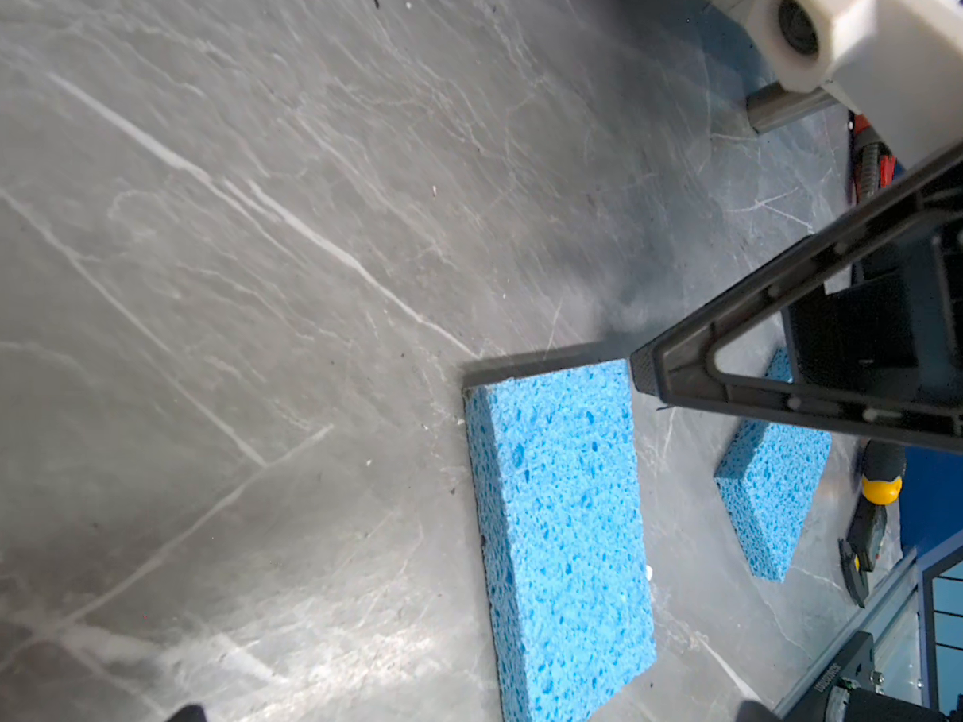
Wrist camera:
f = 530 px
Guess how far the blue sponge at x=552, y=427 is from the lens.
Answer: about 7.4 inches
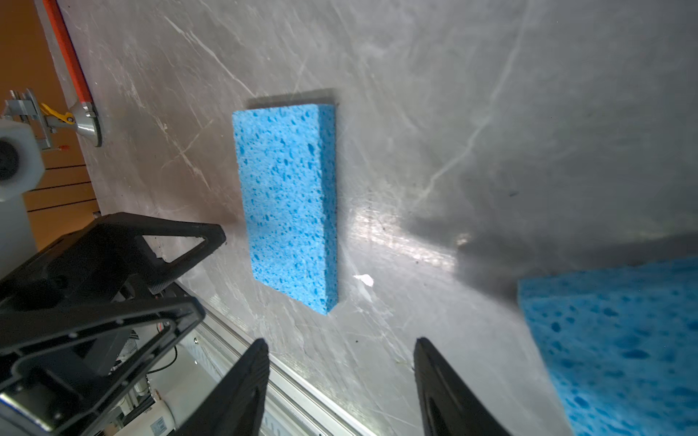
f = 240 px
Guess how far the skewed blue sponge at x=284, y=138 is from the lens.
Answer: about 5.7 inches
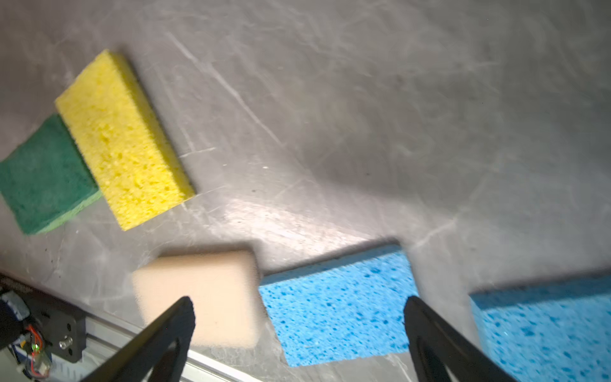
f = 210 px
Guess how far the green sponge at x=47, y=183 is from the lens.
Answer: about 7.9 inches
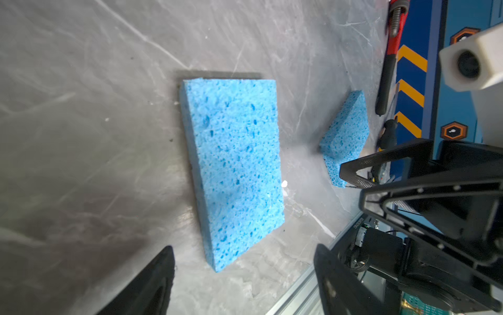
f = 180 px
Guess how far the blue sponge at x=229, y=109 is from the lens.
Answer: about 4.6 inches
